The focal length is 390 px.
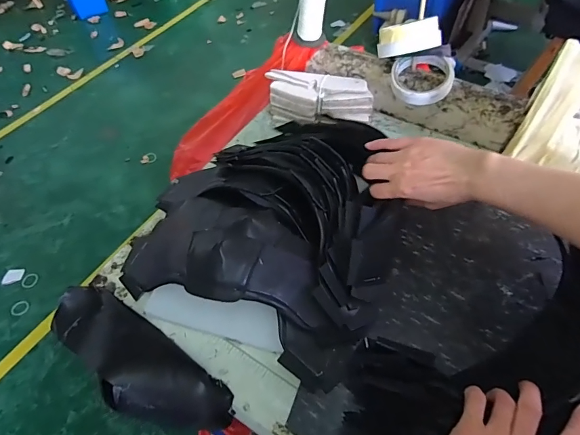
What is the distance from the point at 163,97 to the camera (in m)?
2.105

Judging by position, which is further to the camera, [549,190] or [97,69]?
[97,69]

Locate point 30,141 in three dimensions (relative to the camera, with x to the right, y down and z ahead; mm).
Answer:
(-1275, -375, 1915)

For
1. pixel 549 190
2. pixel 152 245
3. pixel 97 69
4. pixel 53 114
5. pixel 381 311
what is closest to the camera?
pixel 549 190

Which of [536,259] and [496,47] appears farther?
[496,47]

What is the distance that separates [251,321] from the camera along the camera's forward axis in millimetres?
484

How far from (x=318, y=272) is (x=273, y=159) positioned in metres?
0.180

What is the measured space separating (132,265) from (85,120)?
1825 mm

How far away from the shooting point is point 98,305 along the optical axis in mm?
521

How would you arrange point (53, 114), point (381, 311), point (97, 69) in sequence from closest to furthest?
point (381, 311) < point (53, 114) < point (97, 69)

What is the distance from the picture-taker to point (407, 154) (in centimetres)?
44.8

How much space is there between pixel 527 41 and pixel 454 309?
2.501 meters

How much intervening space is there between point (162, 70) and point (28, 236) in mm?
1174

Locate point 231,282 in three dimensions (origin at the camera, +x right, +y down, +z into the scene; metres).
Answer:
(-0.066, 0.073, 0.437)

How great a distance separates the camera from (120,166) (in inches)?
71.60

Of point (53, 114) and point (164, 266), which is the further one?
point (53, 114)

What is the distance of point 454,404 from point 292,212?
0.286m

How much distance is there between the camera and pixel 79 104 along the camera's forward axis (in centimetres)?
213.2

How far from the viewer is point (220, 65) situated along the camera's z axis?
2242mm

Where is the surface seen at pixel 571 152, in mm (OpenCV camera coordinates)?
(340, -79, 470)

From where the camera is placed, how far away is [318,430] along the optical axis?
1.316 ft

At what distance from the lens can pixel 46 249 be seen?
1.575 meters

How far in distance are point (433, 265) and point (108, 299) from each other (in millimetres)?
432
